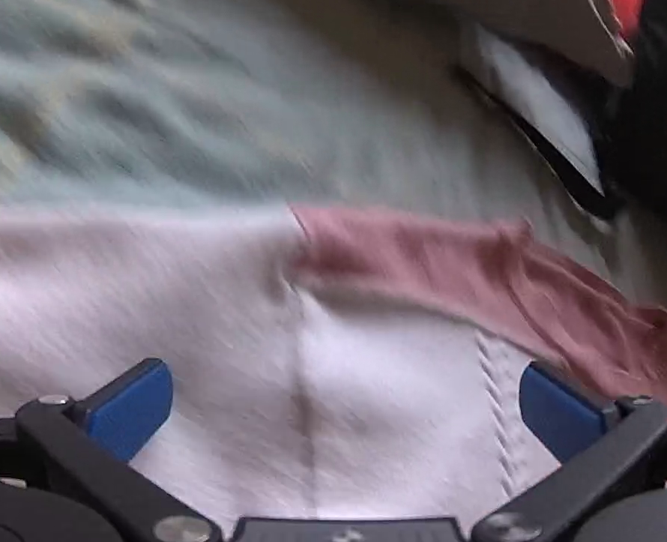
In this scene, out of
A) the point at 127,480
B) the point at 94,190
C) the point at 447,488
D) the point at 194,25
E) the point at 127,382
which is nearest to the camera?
the point at 127,480

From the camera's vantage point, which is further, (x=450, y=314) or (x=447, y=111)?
(x=447, y=111)

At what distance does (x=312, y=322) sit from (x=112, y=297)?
0.070 metres

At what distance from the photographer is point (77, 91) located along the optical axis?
0.183 meters

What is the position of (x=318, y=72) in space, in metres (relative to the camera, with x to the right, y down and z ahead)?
(-0.008, -0.104, 0.283)

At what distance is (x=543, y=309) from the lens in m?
0.301

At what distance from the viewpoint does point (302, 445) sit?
0.170 metres

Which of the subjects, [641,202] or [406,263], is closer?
[406,263]

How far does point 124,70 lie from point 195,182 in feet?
0.185

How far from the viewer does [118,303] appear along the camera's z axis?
0.157 metres

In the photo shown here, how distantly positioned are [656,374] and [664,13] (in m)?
0.361

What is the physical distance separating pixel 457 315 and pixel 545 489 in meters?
0.182

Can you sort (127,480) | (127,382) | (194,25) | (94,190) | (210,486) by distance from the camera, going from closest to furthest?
(127,480) → (127,382) → (210,486) → (94,190) → (194,25)

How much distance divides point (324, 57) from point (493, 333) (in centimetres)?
17.2

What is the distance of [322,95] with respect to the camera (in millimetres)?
275

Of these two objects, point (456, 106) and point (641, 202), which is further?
point (641, 202)

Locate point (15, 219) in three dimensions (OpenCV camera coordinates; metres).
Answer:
(-0.094, -0.014, 0.146)

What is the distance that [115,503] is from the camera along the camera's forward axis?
6.9 centimetres

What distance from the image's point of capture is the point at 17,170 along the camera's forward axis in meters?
0.156

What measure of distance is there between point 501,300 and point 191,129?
17.5 cm

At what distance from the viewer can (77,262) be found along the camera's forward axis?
0.154 meters

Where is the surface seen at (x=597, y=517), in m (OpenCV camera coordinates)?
(0.034, 0.033, 0.062)

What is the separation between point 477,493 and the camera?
0.209 meters
